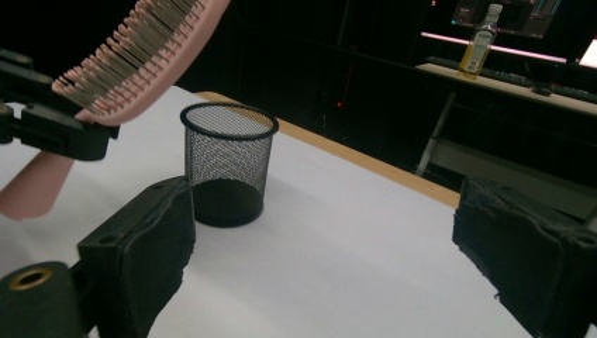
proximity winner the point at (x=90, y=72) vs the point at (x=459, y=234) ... point at (x=459, y=234)
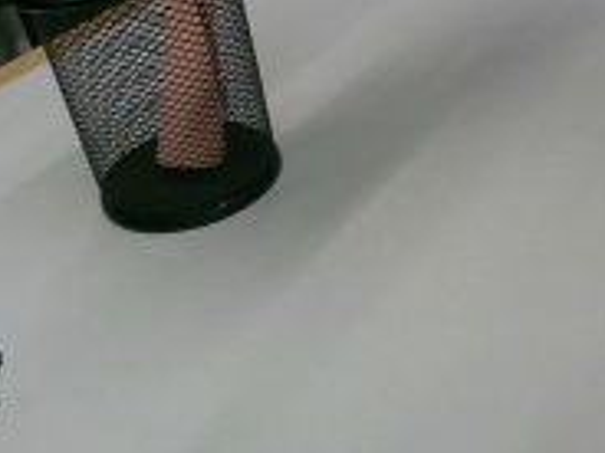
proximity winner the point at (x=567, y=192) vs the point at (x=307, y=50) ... point at (x=567, y=192)
